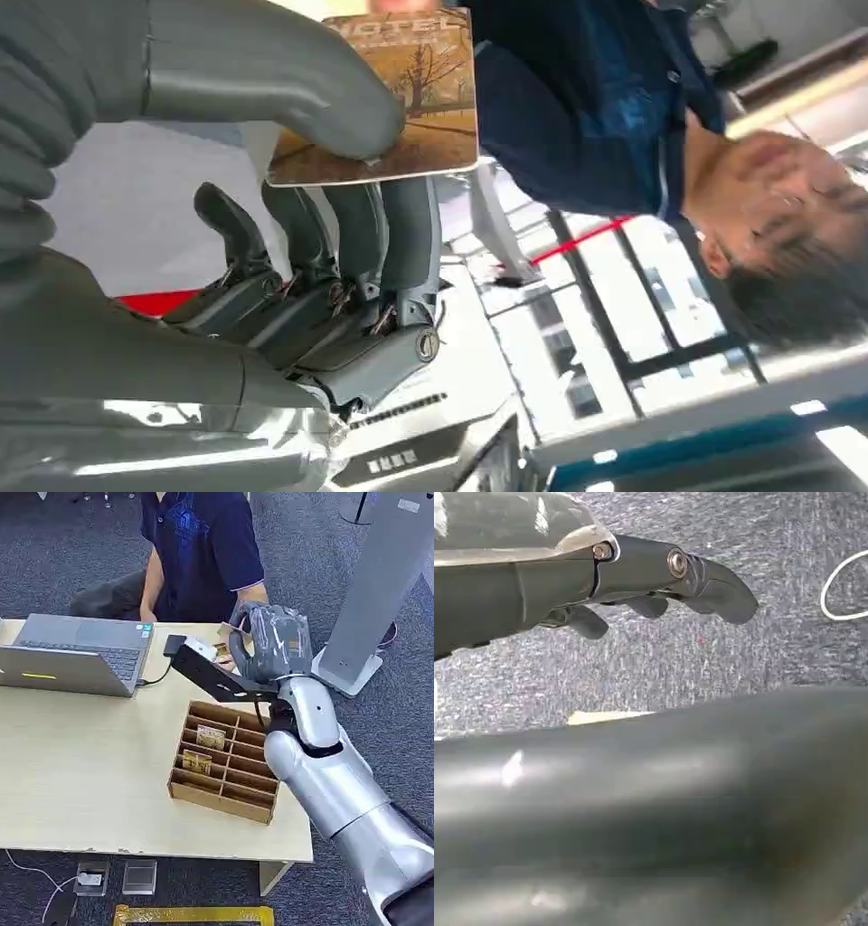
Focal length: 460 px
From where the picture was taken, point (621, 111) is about 0.53 m away.
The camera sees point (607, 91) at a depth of 0.52 m.
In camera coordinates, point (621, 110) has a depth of 0.53 m.
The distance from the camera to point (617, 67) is 0.52 m.
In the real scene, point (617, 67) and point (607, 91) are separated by 0.03 m, point to point.
